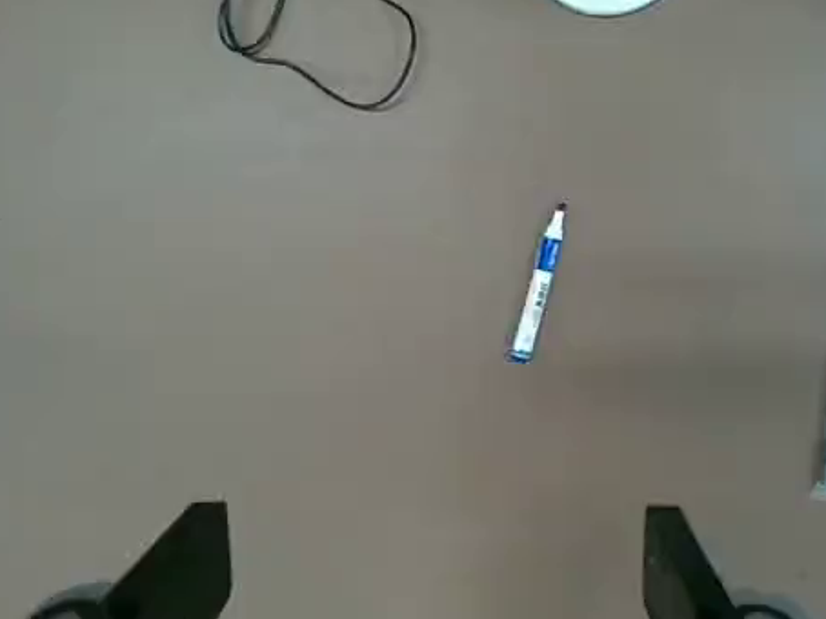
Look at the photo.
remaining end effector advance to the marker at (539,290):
43.4 centimetres
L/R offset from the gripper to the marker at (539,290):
right: 5.2 centimetres
